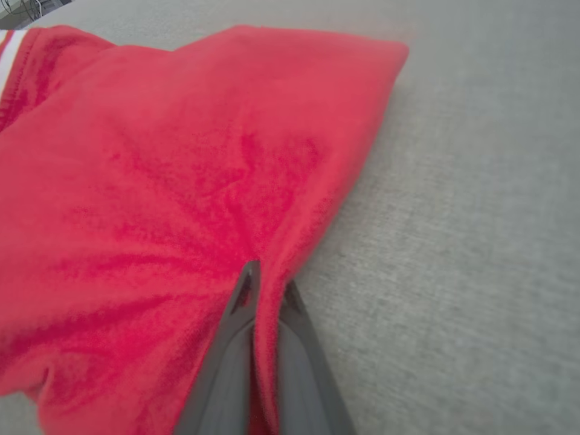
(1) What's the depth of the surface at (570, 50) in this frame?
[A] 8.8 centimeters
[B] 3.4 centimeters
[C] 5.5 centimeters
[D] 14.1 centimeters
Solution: D
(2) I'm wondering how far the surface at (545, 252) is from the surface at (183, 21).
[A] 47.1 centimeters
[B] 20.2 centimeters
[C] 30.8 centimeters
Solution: C
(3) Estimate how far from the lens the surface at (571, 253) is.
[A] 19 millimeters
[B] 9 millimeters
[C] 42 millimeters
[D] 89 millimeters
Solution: D
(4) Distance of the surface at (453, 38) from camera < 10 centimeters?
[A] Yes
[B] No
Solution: B
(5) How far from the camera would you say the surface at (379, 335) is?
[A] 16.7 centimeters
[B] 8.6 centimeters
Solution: B
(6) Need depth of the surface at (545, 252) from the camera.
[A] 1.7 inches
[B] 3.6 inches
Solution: B
